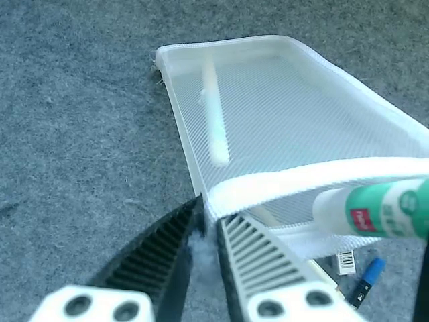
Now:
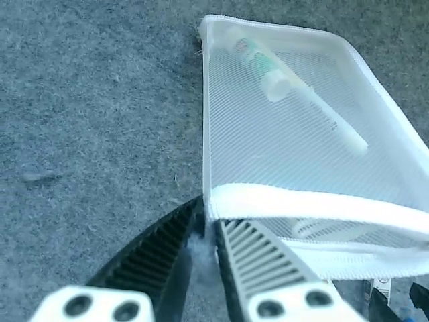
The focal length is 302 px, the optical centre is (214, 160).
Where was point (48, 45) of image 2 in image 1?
out of view
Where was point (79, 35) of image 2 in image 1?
[4, 68]
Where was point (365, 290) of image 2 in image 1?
hidden
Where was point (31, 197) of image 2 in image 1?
out of view
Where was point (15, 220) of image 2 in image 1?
out of view
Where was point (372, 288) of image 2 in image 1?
hidden
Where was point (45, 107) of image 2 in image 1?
out of view
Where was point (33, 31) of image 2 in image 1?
out of view
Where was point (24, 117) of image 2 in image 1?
out of view
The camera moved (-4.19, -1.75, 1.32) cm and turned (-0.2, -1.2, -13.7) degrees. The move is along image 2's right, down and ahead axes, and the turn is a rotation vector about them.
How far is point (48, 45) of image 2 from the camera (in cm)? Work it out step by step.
Same point in image 1: out of view, so can't triangulate
Depth ≈ 26.9 cm
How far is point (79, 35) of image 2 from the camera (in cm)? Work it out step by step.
Same point in image 1: (4, 68)
Lens distortion: small
Without the rotation = (4, 68) rotated by (0.2, 1.2, 13.7) degrees = (40, 22)
Disparity in x = 40 − 79 = -39 px
Pixels from centre = 40 − 214 = -174 px
Depth = (focal length × move right − pixels from centre × move ahead) / disparity = (302 × (-4.19) − (-174) × 1.32) / (-39) = (-1265.38 − (-229.68)) / (-39) = -1035.7 / (-39) = 26.6 cm
